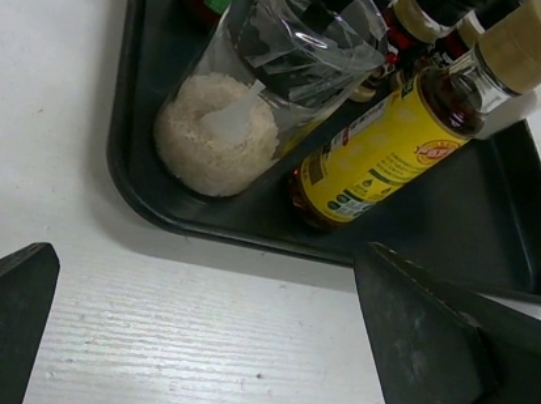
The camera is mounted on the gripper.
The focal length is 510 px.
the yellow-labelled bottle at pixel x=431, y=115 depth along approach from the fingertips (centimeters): 8
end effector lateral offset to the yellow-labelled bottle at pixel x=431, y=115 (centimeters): right 9
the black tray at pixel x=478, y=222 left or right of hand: right
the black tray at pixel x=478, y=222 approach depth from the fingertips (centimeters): 14
